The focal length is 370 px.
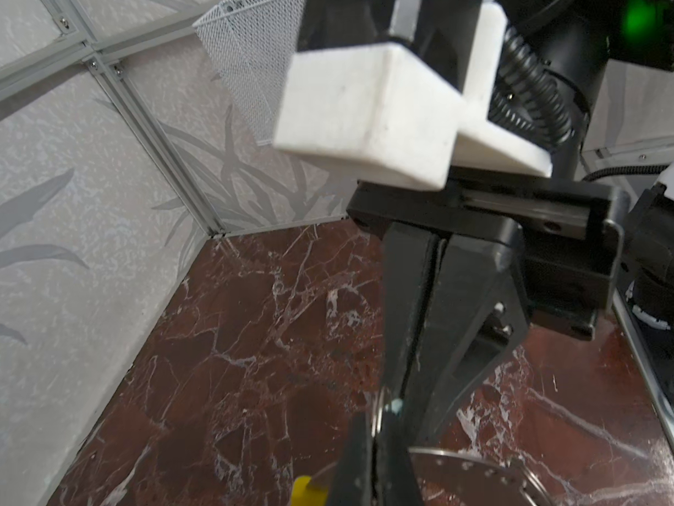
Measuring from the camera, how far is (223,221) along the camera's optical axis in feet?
2.908

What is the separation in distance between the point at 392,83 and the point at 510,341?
4.74 inches

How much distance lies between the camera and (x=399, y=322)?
0.432 ft

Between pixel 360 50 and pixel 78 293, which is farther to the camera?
pixel 78 293

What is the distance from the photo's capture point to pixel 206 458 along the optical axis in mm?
490

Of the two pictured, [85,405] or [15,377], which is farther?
[85,405]

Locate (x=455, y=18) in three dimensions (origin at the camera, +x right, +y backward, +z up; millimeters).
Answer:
(23, -65, 42)

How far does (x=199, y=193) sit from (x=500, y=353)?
797 millimetres

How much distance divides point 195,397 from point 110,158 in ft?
1.376

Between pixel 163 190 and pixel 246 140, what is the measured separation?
0.201 m

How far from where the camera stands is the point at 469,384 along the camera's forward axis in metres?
0.143

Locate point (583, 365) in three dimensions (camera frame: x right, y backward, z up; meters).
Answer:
(0.273, -0.391, -0.115)

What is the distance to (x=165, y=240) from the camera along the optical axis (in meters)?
0.787

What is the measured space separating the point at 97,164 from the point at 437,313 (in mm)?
715

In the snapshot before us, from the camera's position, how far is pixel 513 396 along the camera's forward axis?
399 mm

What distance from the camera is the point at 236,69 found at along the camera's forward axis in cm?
53.7

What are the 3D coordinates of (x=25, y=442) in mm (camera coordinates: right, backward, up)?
(-401, -553, -228)

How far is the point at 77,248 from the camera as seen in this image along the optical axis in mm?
632

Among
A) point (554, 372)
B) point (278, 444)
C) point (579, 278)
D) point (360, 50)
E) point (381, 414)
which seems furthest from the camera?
point (278, 444)

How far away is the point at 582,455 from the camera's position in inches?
13.51

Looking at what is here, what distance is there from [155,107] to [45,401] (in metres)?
0.472

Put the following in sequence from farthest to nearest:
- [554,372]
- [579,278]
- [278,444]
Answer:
[278,444] → [554,372] → [579,278]

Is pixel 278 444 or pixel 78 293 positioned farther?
pixel 78 293
